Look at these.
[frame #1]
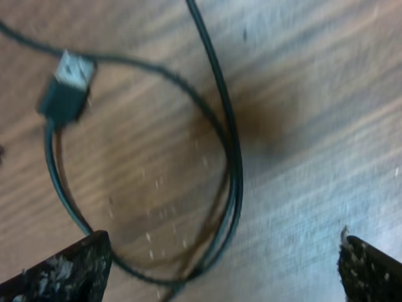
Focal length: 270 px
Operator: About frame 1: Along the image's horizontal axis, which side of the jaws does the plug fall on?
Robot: Left
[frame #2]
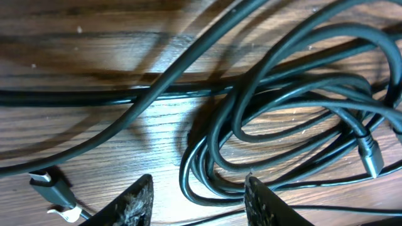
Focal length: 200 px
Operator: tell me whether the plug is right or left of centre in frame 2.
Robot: Right
